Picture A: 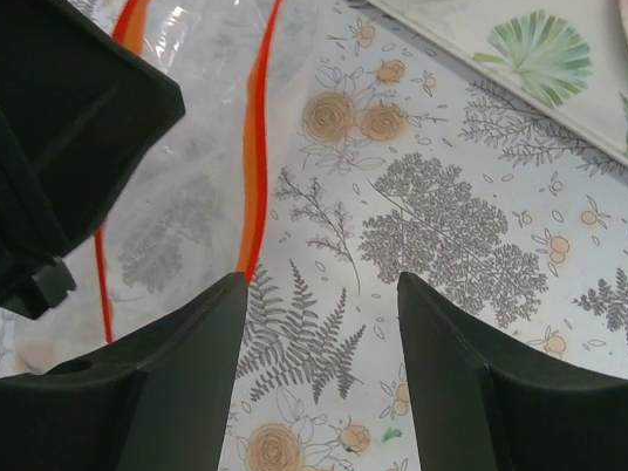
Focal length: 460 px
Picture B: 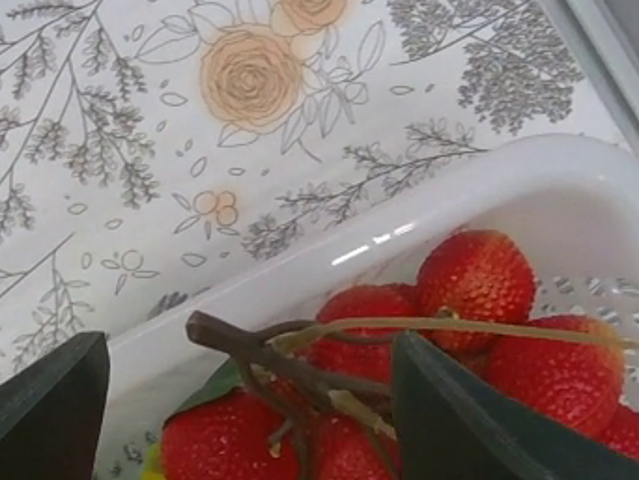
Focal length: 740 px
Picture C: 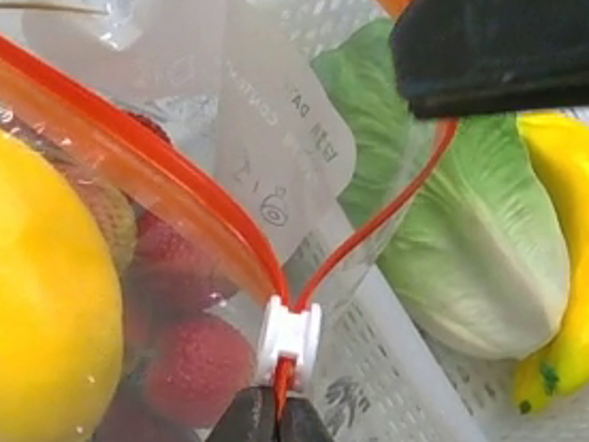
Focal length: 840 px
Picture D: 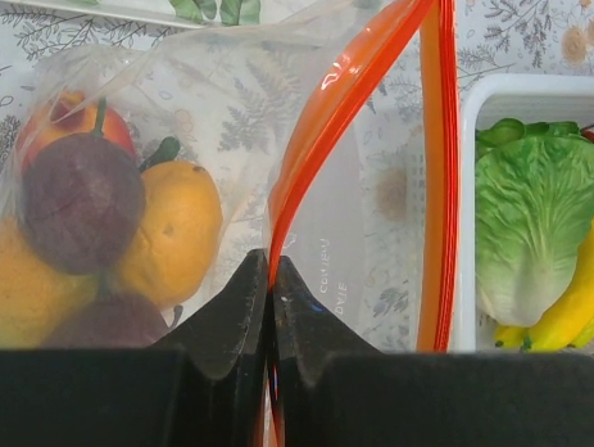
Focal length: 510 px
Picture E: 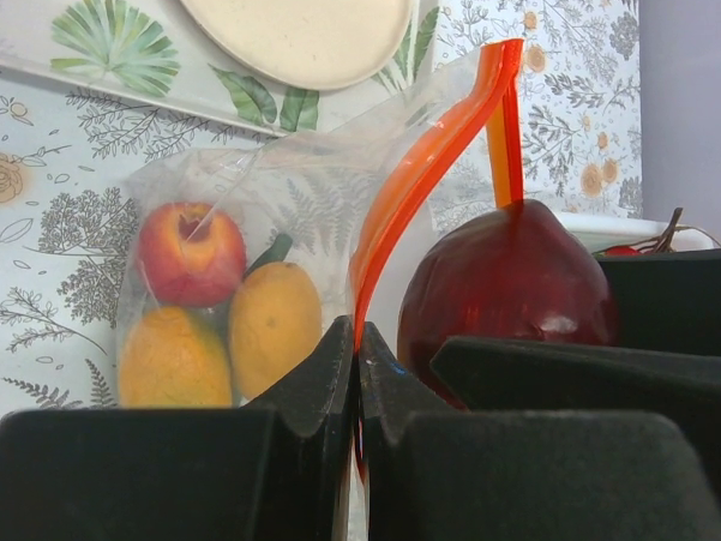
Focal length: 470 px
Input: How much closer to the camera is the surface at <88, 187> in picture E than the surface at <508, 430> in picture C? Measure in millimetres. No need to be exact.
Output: 128 millimeters.
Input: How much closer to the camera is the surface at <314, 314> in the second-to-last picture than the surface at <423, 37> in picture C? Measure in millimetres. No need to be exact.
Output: 37 millimeters.
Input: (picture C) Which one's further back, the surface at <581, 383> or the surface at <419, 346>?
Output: The surface at <581, 383>.
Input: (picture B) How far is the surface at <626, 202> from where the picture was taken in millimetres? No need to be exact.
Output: Approximately 198 millimeters.
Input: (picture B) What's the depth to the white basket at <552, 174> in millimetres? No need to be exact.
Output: Approximately 195 millimeters.
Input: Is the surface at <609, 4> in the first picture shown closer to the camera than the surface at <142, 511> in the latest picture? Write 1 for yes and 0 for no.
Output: 0
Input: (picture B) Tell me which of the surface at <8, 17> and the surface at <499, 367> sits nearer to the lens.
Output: The surface at <499, 367>.
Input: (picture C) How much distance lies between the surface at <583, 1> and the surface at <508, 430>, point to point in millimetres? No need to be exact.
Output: Approximately 334 millimeters.
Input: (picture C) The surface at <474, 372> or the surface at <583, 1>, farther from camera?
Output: The surface at <474, 372>.
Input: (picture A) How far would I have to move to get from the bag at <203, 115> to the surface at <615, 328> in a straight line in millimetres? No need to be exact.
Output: Approximately 322 millimeters.
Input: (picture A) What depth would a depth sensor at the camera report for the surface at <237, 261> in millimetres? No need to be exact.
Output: Approximately 339 millimeters.
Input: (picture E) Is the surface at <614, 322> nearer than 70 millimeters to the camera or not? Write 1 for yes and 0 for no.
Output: 0
